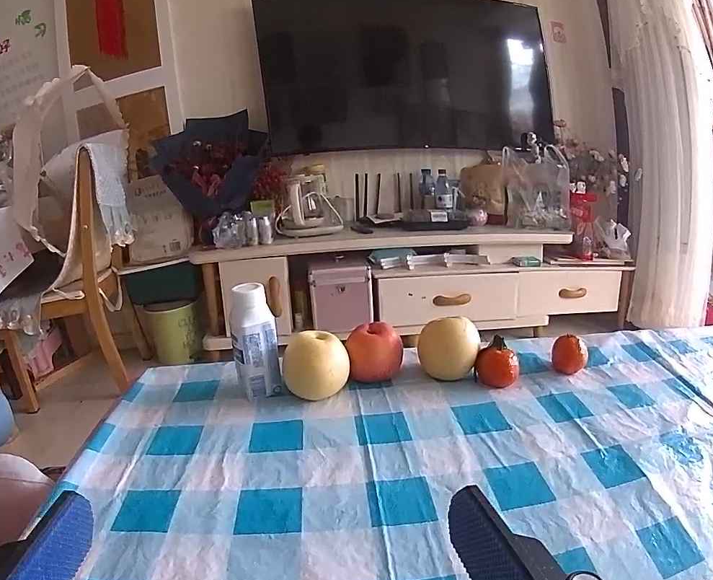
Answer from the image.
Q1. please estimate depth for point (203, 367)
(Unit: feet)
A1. Somewhere near 2.0 feet.

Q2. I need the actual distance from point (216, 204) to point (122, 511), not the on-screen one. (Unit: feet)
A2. Close to 4.4 feet.

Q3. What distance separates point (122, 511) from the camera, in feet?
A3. Maybe 1.0 feet.

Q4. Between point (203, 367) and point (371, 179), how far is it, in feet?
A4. About 4.5 feet, straight-line.

